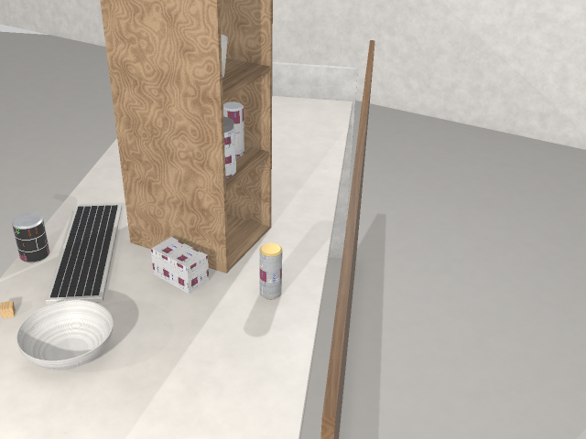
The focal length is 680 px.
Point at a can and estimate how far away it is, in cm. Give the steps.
Position in the image: (30, 237)
Edges: (26, 213), (35, 261)
Size in pixels = sqrt((35 - 26)^2 + (261 - 213)^2) = 49 px
True size ≈ 12.5 cm
Distance = focal length * true size / size in pixels = 680 * 12.5 / 49 = 173.5 cm
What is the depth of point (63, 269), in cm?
169.2
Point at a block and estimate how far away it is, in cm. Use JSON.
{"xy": [7, 309], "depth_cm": 154.5}
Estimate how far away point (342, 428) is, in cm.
227.7
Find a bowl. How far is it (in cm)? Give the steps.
Position in the image: (65, 334)
Edges: (16, 334), (110, 334)
Size in pixels = 110 - 16 = 94 px
True size ≈ 19.1 cm
Distance = focal length * true size / size in pixels = 680 * 19.1 / 94 = 138.2 cm
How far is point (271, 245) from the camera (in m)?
1.593
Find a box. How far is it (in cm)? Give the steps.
Position in the image: (179, 264)
Edges: (151, 250), (208, 279)
Size in pixels = sqrt((208 - 151)^2 + (279 - 250)^2) = 64 px
True size ≈ 15.6 cm
Distance = focal length * true size / size in pixels = 680 * 15.6 / 64 = 165.8 cm
